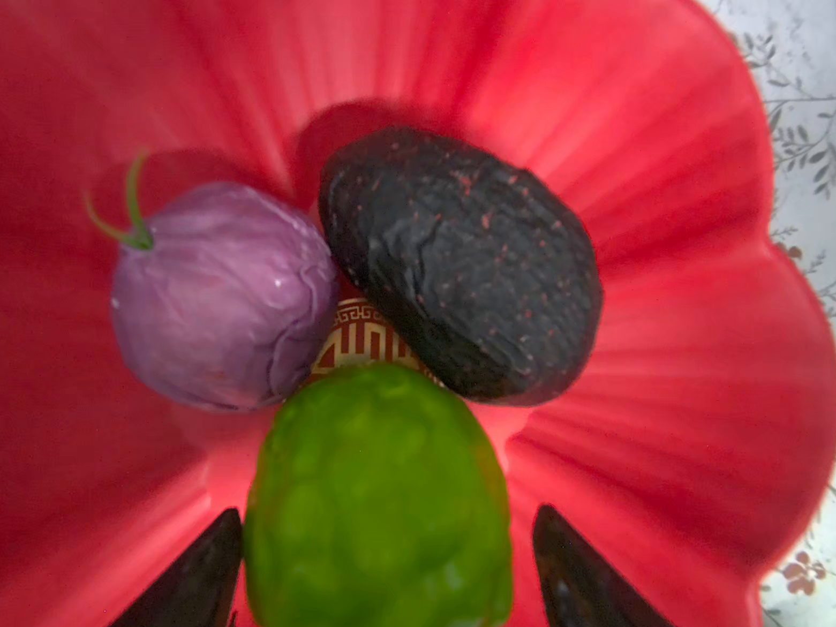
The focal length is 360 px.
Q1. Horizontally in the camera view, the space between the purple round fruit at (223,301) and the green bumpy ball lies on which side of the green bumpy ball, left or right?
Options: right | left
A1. left

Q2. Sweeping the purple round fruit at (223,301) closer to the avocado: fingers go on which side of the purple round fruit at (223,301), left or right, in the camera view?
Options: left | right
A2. left

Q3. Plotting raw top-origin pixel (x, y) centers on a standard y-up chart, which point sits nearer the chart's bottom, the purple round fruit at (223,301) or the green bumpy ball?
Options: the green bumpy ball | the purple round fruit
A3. the purple round fruit

